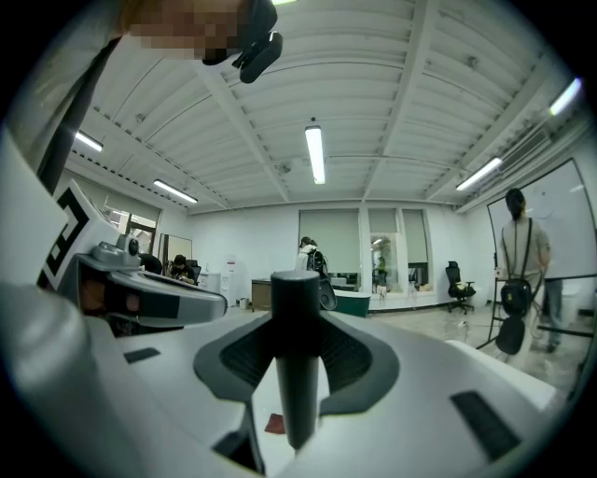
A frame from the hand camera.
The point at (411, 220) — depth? 3.02m
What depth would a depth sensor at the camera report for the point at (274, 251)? 3.42m
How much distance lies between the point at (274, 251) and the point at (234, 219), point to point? 1.55m
